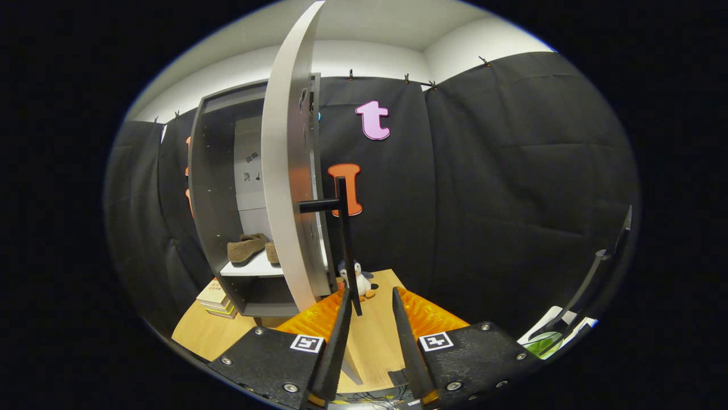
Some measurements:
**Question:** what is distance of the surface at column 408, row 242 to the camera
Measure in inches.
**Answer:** 41.6 in, roughly.

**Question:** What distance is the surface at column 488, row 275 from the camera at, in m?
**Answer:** I'd estimate 0.757 m.

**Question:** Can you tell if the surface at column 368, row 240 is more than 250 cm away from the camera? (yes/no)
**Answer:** No.

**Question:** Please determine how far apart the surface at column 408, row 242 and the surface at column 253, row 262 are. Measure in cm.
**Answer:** ~82.7 cm

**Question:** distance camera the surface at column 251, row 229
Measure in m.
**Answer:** 0.636 m.

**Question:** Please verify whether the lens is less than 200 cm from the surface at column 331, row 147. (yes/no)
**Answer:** Yes.

